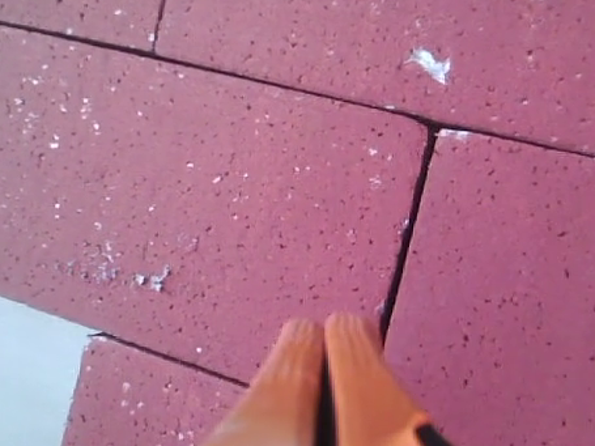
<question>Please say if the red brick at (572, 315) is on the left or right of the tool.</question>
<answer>right</answer>
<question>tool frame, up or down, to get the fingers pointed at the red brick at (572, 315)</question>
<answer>down</answer>
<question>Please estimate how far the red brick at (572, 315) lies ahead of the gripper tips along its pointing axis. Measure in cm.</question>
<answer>9.6 centimeters</answer>
